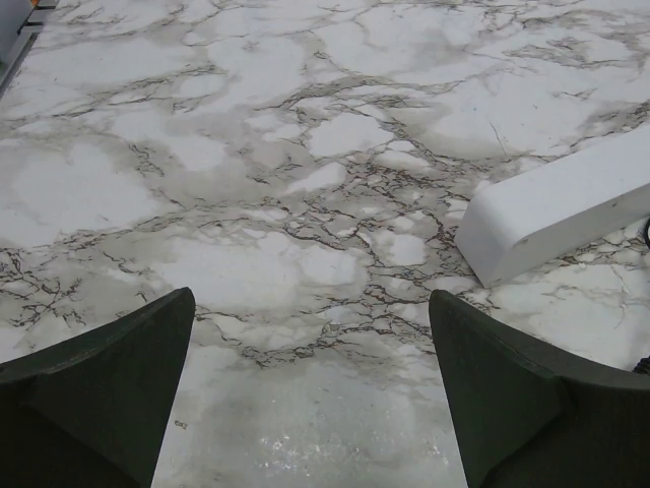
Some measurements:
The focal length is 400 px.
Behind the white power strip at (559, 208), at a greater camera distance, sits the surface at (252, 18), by 18.0 cm.
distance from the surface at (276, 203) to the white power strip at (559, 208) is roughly 15.2 cm
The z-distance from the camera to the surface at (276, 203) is 24.6 cm.
